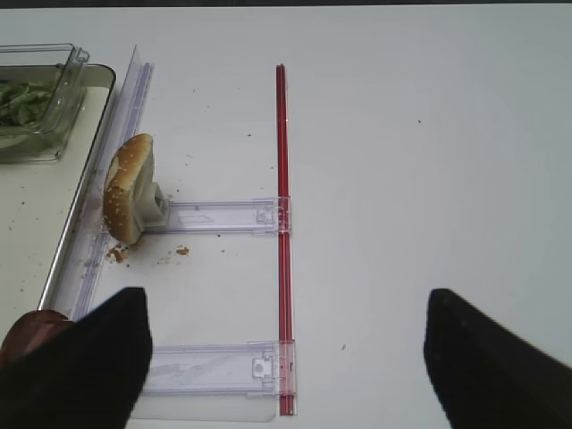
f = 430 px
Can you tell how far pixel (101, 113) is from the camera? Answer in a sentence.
Its depth is about 485 mm.
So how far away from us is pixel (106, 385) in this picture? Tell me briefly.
94 mm from the camera.
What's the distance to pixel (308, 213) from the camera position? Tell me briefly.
Estimated at 412 mm.
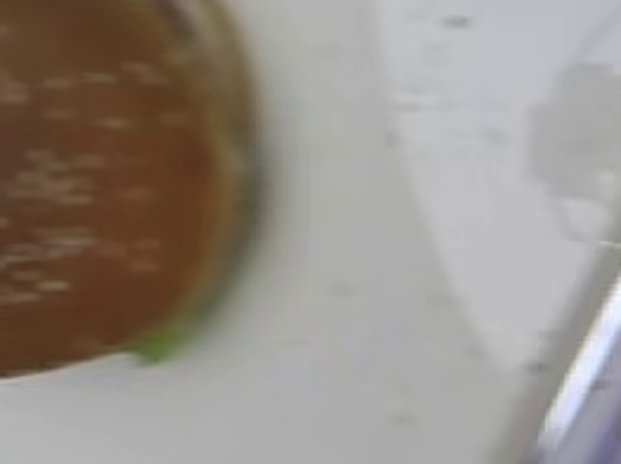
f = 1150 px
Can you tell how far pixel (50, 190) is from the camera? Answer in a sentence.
Its depth is about 231 mm.
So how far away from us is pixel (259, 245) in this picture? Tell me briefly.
280 mm from the camera.
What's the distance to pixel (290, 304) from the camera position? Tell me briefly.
Estimated at 281 mm.
